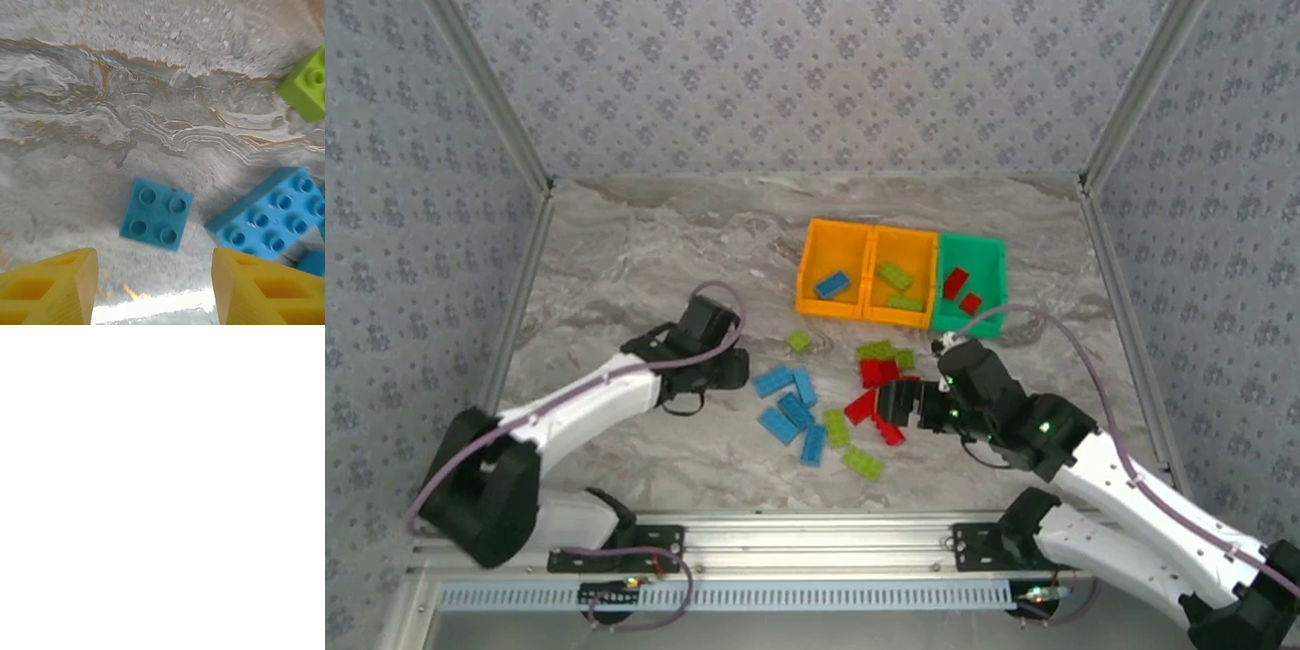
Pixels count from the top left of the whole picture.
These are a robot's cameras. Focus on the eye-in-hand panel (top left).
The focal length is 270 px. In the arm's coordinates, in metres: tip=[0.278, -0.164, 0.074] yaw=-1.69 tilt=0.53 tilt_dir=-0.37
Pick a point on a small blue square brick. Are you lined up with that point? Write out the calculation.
Small blue square brick: pixel (156, 213)
Going straight down, the gripper lands at: (142, 237)
Gap right in the picture ≈ 0.007 m
Gap up in the picture ≈ 0.012 m
Picture right, in the arm's axes = (cos(yaw), sin(yaw)) = (cos(-1.69), sin(-1.69)) = (-0.119, -0.993)
Picture up, in the arm's axes = (-sin(yaw), cos(yaw)) = (0.993, -0.119)
Move = gap right × picture right + gap up × picture up = 0.007 × (-0.119, -0.993) + 0.012 × (0.993, -0.119) = (0.011, -0.008) m
Goal = tip + move = (0.278, -0.164) + (0.011, -0.008) = (0.289, -0.172) m
Length of the move = √(0.011² + (-0.008)²) = 0.014 m
Lined up (within 0.02 m)? 0.014 < 0.02, so yes
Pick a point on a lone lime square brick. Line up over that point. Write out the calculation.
Lone lime square brick: pixel (322, 83)
Going straight down, the gripper lands at: (142, 237)
Gap right in the picture ≈ 0.101 m
Gap up in the picture ≈ 0.084 m
Picture right, in the arm's axes = (cos(yaw), sin(yaw)) = (cos(-1.69), sin(-1.69)) = (-0.119, -0.993)
Picture up, in the arm's axes = (-sin(yaw), cos(yaw)) = (0.993, -0.119)
Move = gap right × picture right + gap up × picture up = 0.101 × (-0.119, -0.993) + 0.084 × (0.993, -0.119) = (0.071, -0.110) m
Goal = tip + move = (0.278, -0.164) + (0.071, -0.110) = (0.349, -0.274) m
Length of the move = √(0.071² + (-0.110)²) = 0.131 m
Lined up before the move (within 0.02 m)? 0.131 ≥ 0.02, so no
